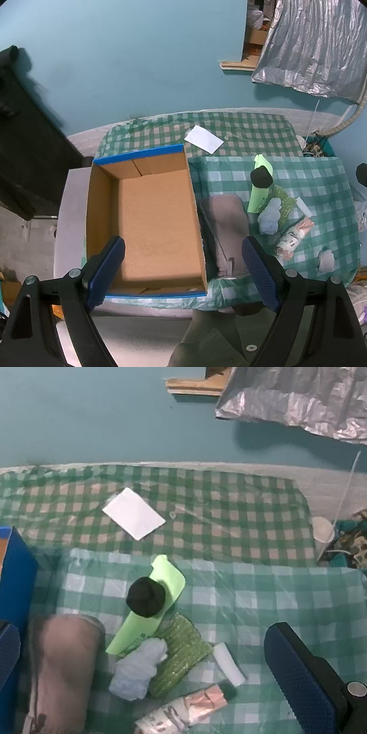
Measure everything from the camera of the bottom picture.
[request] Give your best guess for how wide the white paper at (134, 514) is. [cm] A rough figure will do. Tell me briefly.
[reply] About 11 cm across.
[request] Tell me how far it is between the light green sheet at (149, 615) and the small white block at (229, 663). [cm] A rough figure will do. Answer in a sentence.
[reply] It's about 13 cm.
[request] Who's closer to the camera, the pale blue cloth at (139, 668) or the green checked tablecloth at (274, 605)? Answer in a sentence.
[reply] The pale blue cloth is closer to the camera.
